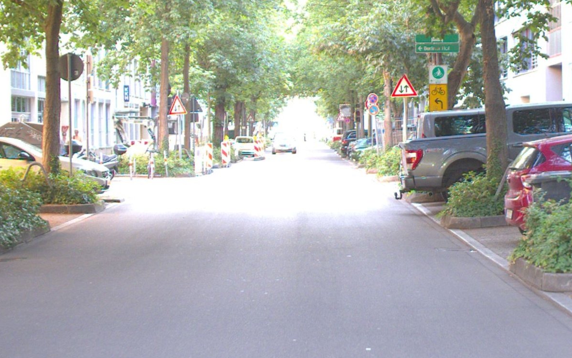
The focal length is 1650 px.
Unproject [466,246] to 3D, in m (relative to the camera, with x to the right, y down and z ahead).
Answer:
(2.51, 0.93, 22.73)

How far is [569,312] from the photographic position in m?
14.5

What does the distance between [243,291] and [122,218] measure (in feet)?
48.9

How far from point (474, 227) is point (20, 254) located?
24.7 ft

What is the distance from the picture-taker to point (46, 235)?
25.7 meters

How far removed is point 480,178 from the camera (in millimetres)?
28130

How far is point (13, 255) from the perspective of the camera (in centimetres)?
2271

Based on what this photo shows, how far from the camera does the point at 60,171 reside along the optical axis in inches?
1346

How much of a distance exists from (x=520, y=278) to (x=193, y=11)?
135ft

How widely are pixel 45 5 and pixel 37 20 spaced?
3.35 m

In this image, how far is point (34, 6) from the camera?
122 ft

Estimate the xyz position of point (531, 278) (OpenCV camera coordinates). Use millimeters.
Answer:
(2661, 1074, 17794)

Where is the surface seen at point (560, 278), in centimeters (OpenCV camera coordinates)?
(265, 96, 1584)

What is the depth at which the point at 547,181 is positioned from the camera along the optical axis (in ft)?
64.9

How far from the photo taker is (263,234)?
25.3 m

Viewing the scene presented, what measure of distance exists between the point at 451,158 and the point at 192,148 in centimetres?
4280

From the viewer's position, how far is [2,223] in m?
23.4
